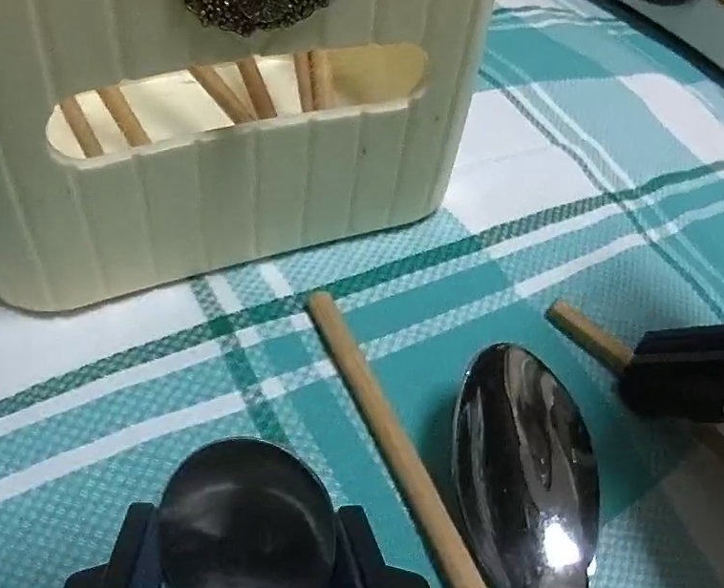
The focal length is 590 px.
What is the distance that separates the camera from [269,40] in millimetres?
121

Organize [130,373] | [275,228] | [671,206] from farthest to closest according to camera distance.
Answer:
1. [671,206]
2. [275,228]
3. [130,373]

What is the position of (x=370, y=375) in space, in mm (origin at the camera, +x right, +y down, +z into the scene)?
(2, 20, 147)

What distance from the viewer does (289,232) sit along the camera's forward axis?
0.554 ft

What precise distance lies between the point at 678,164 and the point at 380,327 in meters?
0.200

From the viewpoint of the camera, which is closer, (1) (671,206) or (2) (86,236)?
(2) (86,236)

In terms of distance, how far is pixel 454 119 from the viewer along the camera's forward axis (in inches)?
6.65

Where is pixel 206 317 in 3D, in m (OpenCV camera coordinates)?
(-0.042, 0.006, 0.155)

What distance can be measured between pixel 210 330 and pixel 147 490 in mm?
48

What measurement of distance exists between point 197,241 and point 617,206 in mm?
166

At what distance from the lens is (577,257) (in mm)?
198

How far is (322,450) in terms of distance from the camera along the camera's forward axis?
135 millimetres

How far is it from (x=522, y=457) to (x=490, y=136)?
0.156 metres

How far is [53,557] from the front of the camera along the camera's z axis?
0.345 feet

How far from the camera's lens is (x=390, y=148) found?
163 mm

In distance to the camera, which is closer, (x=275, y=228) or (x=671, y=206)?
(x=275, y=228)

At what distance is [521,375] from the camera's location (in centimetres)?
12.8

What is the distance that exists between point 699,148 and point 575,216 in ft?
0.454

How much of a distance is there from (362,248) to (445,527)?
91mm

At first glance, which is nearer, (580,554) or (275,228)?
(580,554)

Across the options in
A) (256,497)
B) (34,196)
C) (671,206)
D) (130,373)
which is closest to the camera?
(256,497)

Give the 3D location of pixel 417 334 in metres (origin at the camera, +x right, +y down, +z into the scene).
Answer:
(0.016, 0.011, 0.163)

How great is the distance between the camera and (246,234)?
0.528ft
